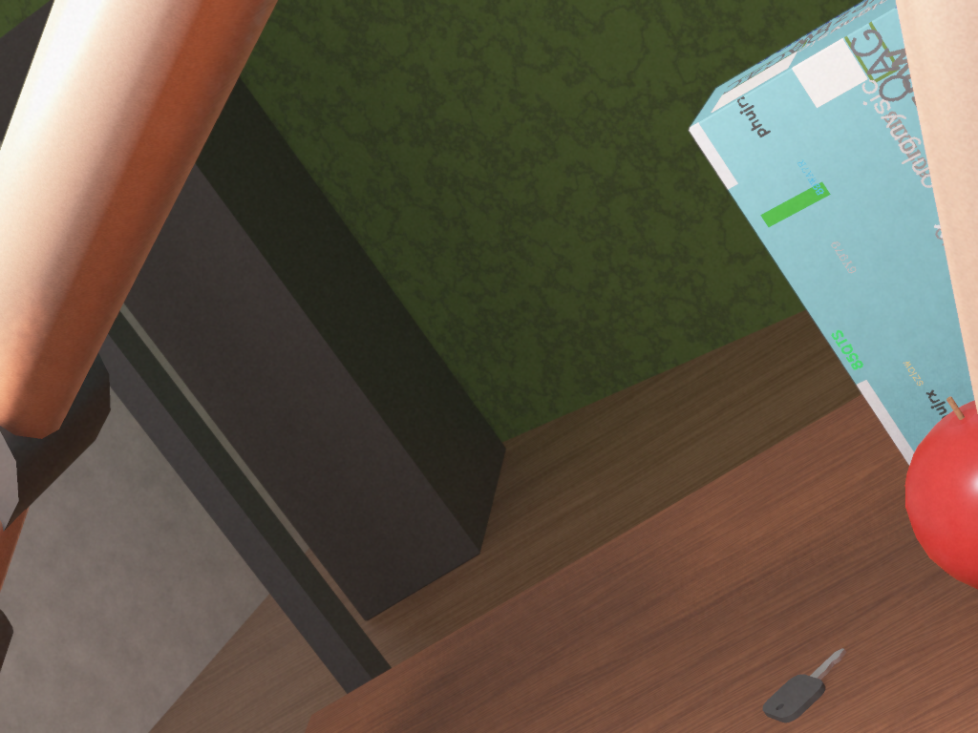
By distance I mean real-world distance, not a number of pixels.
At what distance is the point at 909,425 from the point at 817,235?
0.11 metres

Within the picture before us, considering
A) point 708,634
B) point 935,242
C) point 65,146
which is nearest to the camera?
point 65,146

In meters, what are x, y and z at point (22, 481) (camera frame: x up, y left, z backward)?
(-0.040, 0.162, -0.596)

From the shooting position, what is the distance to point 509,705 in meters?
0.94

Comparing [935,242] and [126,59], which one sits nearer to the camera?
[126,59]

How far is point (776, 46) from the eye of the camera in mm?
3335

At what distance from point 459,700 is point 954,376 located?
0.35m

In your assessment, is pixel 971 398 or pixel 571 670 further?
pixel 571 670

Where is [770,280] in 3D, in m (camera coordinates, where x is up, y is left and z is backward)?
(0.181, -0.590, -3.609)

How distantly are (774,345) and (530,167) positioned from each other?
0.66 m

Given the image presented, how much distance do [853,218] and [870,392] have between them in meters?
0.09

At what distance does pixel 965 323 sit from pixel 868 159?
46.9 cm

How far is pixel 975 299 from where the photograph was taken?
312mm

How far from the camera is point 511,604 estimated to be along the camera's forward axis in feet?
3.52

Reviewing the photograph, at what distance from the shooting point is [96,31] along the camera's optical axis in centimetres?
44.0

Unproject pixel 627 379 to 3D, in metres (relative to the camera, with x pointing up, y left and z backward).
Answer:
(-0.029, -0.313, -3.905)

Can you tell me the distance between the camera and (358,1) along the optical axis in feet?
12.14

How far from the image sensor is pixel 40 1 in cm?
409.0

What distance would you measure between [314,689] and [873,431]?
261.3 centimetres

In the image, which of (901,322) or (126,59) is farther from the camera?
(901,322)

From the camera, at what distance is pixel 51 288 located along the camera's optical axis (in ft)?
1.71

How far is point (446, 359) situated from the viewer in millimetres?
4109

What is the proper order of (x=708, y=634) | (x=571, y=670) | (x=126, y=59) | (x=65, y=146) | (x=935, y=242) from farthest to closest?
(x=571, y=670)
(x=708, y=634)
(x=935, y=242)
(x=65, y=146)
(x=126, y=59)
